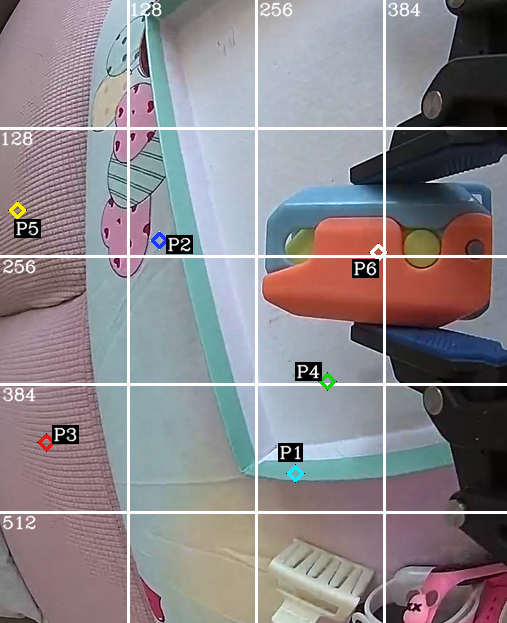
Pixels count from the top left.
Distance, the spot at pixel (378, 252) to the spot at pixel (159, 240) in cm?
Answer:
16.5 centimeters
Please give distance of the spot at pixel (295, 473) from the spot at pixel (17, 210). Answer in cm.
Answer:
41.2 centimeters
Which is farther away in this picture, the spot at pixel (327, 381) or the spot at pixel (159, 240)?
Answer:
the spot at pixel (159, 240)
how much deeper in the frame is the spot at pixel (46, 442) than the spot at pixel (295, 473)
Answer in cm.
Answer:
20.7 centimeters
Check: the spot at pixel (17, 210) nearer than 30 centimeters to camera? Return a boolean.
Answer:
false
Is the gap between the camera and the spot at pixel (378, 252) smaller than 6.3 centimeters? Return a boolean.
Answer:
false
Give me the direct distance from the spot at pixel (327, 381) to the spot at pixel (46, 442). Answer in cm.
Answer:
34.3 centimeters
